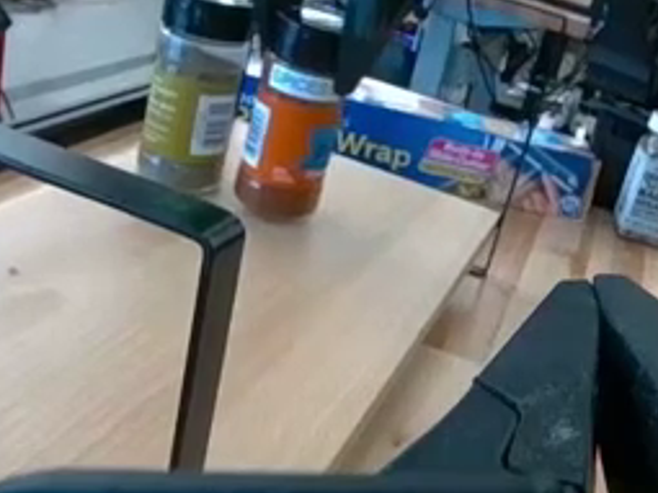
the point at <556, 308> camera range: 9 cm
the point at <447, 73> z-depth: 234 cm
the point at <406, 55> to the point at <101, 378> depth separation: 206 cm
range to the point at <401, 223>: 50 cm
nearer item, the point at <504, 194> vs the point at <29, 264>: The point at <29, 264>
